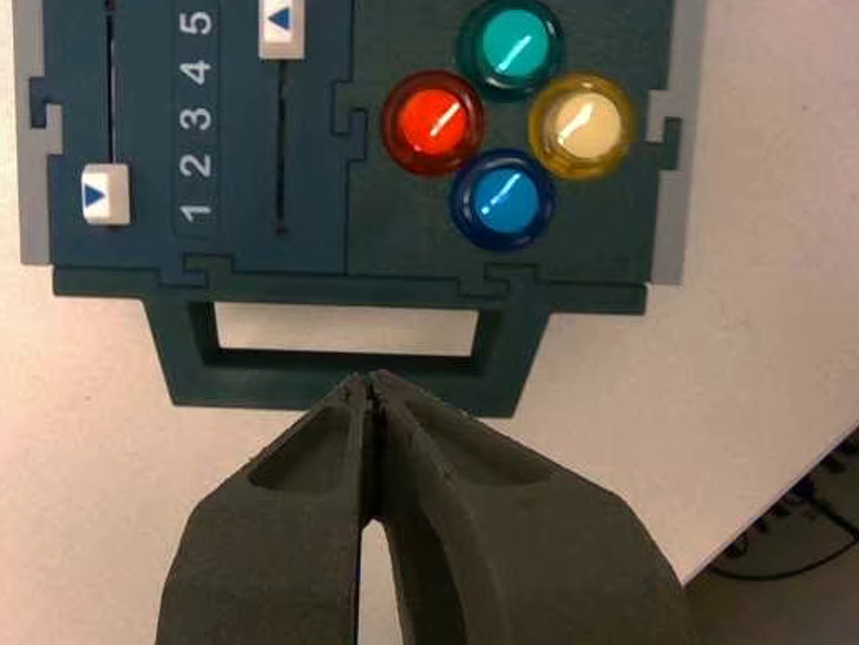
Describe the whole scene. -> A dark panel with a carrying handle rests on a pale surface, seen from above. It holds round coloured buttons and two sliders beside a printed number scale. A dark gripper with its fingertips together reaches in from the bottom of the view, and some dark cables show at the lower right.
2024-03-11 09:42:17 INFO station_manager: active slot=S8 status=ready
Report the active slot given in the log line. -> The active slot is S8.
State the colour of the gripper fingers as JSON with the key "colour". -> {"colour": "black"}
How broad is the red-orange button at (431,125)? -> 33 mm.
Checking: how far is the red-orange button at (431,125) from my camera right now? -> 225 mm.
